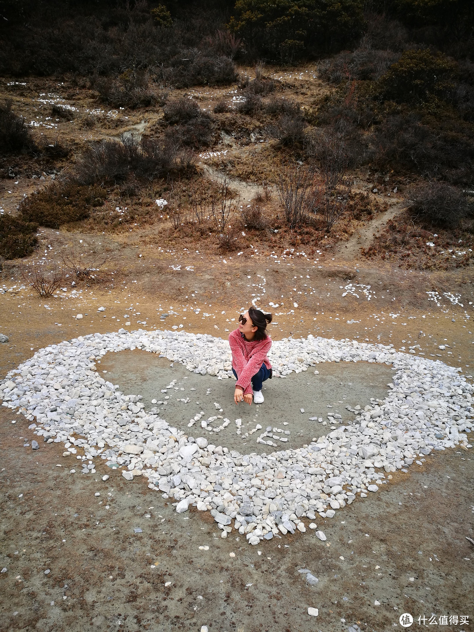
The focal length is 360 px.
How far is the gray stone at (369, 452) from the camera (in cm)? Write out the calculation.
Edges: (358, 450), (378, 450)
Actual span ≈ 24.4 cm
Apparent span = 378 - 358 = 20 px
Distance from the camera = focal length * actual span / apparent span = 360 * 24.4 / 20 = 439.2 cm
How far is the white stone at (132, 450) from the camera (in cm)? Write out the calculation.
Edges: (123, 448), (143, 450)
Actual span ≈ 23.8 cm
Apparent span = sqrt((143 - 123)^2 + (450 - 448)^2) = 20 px
Distance from the camera = focal length * actual span / apparent span = 360 * 23.8 / 20 = 428.4 cm
